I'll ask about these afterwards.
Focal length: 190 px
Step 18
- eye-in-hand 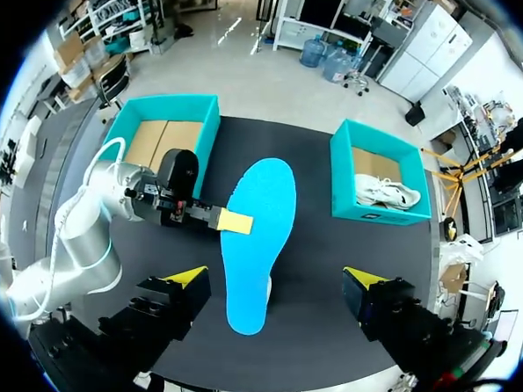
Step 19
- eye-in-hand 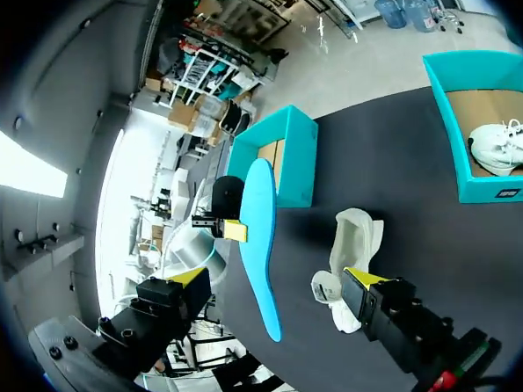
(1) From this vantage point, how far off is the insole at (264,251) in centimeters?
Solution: 19.6 cm
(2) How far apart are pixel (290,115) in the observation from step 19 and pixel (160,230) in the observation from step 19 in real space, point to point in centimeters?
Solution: 434.8 cm
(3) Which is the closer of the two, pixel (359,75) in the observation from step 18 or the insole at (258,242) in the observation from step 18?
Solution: the insole at (258,242) in the observation from step 18
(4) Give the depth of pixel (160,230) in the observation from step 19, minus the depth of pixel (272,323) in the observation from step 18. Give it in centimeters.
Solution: 345.8 cm
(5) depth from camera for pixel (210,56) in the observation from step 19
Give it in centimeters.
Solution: 247.7 cm
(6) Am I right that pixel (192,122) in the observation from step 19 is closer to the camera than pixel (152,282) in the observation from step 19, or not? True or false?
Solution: false
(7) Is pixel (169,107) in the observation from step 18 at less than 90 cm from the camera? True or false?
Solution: true
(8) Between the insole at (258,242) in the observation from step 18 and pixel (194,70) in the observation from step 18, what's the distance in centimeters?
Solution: 239.3 cm
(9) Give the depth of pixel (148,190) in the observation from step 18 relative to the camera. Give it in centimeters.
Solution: 22.9 cm
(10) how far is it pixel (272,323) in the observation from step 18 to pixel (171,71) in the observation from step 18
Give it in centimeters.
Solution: 267.5 cm
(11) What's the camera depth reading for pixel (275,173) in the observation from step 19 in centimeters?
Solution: 73.2 cm
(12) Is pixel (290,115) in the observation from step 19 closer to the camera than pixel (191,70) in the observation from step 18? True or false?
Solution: true
